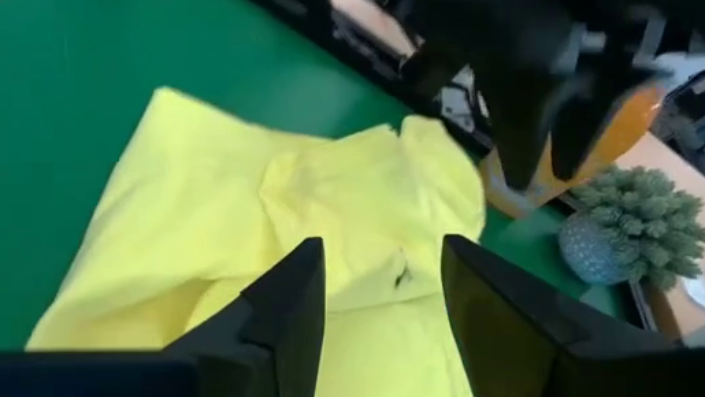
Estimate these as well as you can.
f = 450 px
Given the spot at (338, 65) and the spot at (464, 352), return the one closer to the camera.
spot at (464, 352)
Which has more distance from the camera: the spot at (616, 67) or the spot at (366, 111)?
spot at (366, 111)
How far apart are the spot at (616, 67) and the spot at (338, 65) in real space, point to point (centimetres)? Digits only.
31.8
